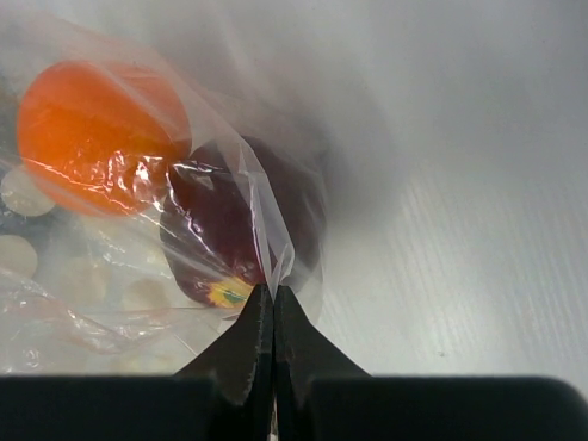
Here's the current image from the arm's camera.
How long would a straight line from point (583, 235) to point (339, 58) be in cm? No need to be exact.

13 centimetres

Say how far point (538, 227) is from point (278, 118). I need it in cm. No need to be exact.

14 centimetres

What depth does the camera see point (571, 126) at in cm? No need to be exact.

18 centimetres

